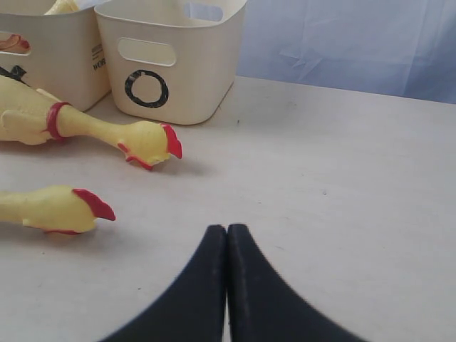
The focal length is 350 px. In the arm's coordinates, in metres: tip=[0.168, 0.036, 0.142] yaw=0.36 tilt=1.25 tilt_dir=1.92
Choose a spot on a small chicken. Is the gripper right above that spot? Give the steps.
Small chicken: at (62, 209)
Spot straight below the gripper: below the image
Gap right in the image: about -0.130 m
Gap up in the image: about 0.130 m
Image right, in the arm's axes = (cos(yaw), sin(yaw)) = (cos(0.36), sin(0.36)) = (0.936, 0.352)
Image up, in the arm's axes = (-sin(yaw), cos(yaw)) = (-0.352, 0.936)
Move = gap right * image right + gap up * image up = -0.130 * (0.936, 0.352) + 0.130 * (-0.352, 0.936) = (-0.167, 0.076) m
New position = tip + move = (0.168, 0.036) + (-0.167, 0.076) = (0.001, 0.112) m
Length of the move = sqrt((-0.167)^2 + 0.076^2) = 0.183 m
Lined up (within 0.02 m)? 0.183 >= 0.02, so no
